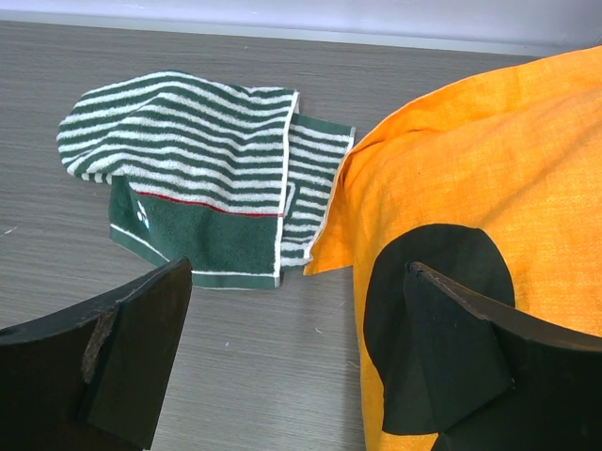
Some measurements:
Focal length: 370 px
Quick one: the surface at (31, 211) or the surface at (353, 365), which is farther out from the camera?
the surface at (31, 211)

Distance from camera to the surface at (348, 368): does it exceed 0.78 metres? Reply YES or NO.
NO

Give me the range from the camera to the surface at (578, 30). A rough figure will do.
about 0.48 metres

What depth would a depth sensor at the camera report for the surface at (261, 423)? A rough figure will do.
about 0.35 metres

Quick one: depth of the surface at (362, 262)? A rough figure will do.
about 0.33 metres

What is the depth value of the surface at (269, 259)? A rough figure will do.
about 0.38 metres

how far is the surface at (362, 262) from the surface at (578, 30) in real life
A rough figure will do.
about 0.45 metres

